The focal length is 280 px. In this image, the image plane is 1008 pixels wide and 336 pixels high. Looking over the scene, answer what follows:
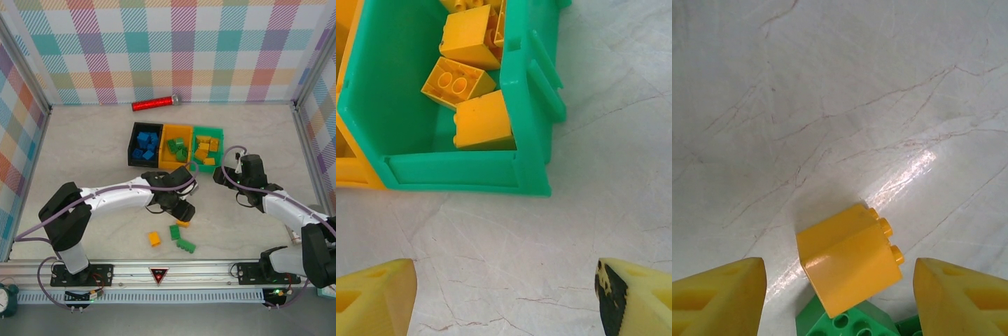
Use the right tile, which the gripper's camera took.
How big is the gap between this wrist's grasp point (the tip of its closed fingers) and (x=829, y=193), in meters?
0.06

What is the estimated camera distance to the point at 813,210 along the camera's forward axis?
0.478 feet

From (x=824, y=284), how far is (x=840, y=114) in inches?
3.20

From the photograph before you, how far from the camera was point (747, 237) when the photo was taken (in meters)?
0.14

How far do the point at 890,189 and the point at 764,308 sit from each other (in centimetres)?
9.5

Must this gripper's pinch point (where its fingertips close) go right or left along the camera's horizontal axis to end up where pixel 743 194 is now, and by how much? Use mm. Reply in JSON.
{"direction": "left", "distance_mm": 48}

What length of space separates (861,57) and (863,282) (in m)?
0.11

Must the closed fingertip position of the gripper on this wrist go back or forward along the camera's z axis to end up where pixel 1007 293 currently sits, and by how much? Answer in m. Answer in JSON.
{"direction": "back", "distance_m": 0.025}

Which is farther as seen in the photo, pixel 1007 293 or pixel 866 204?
pixel 866 204

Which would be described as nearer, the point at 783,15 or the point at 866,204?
the point at 783,15

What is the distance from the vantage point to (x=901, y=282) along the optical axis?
0.17m

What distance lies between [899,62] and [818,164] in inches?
2.67

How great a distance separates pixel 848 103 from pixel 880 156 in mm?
33

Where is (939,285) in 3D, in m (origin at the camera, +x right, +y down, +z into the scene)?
(0.026, 0.031, 0.072)

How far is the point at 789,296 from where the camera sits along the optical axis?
15.1cm

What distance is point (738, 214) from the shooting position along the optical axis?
0.14 m

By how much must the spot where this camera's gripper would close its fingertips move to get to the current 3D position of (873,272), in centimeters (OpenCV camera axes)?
(1.5, 1.1, 3.0)

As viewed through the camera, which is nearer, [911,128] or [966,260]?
[911,128]

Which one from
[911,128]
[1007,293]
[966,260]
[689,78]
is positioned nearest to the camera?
[1007,293]

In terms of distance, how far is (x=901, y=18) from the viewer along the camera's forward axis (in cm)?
14.0

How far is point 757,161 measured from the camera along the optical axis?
135 mm

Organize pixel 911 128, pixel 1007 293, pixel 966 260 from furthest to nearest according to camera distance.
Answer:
1. pixel 966 260
2. pixel 911 128
3. pixel 1007 293

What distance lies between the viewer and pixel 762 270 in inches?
3.51

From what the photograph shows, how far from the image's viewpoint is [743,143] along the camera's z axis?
13.3cm

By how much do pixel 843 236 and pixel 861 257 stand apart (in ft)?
0.04

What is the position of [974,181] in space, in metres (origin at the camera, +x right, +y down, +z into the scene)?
(0.081, 0.008, 0.165)

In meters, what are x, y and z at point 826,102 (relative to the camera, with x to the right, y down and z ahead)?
(-0.007, -0.033, 0.138)
